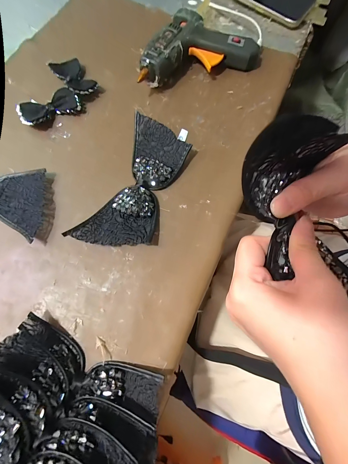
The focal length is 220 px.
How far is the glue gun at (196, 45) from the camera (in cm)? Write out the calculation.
Edges: (139, 68), (260, 45)
Physical size ≈ 20.9 cm
Size in the image = √((260 − 139)² + (68 − 45)²) = 123 px
Distance from the camera = focal length × physical size / size in the image = 220 × 20.9 / 123 = 37.4 cm
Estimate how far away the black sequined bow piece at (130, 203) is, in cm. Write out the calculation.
Edges: (165, 126), (94, 244)
Physical size ≈ 19.1 cm
Size in the image = √((165 − 94)² + (244 − 126)²) = 138 px
Distance from the camera = focal length × physical size / size in the image = 220 × 19.1 / 138 = 30.4 cm
